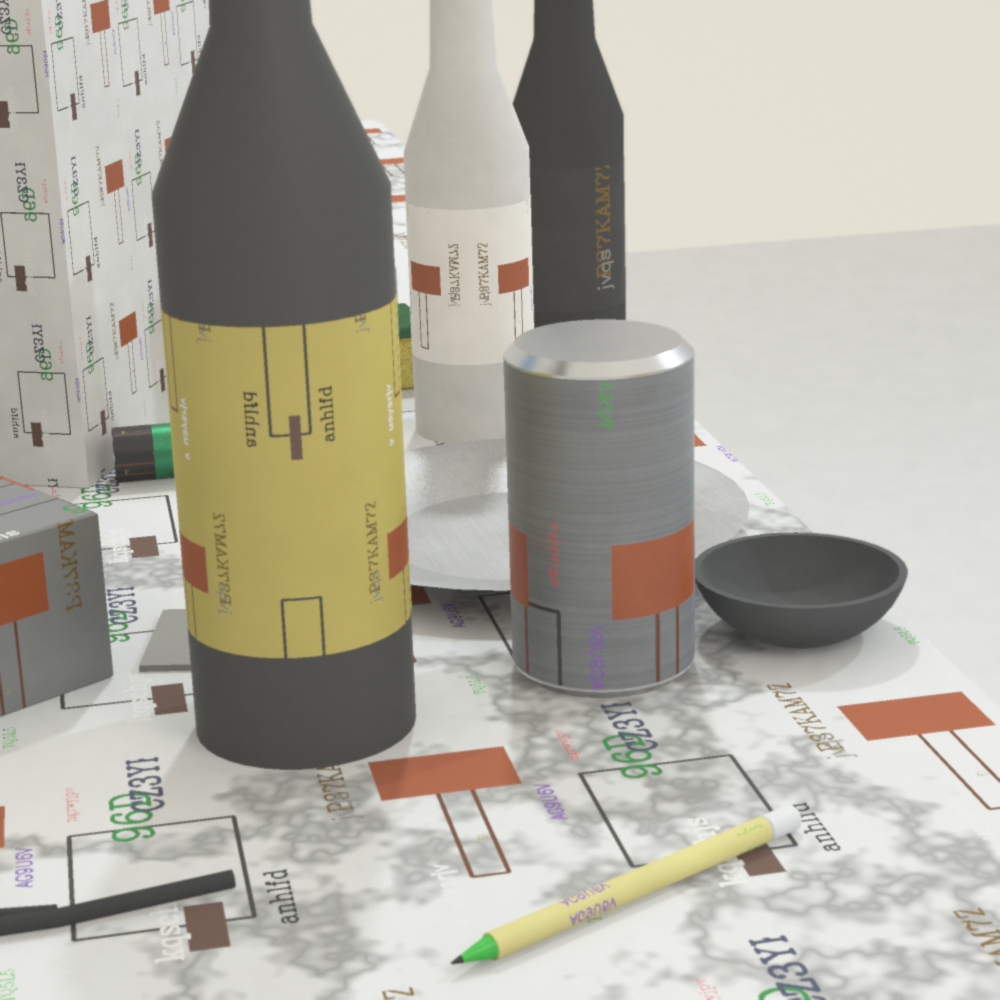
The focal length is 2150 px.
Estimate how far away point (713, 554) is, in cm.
82.0
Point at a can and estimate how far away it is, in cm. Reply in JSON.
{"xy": [601, 505], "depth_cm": 72.7}
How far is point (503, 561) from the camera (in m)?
0.876
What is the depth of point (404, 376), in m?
1.131
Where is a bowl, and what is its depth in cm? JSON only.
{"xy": [800, 582], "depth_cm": 83.1}
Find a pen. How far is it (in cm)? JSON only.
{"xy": [631, 886], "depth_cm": 61.5}
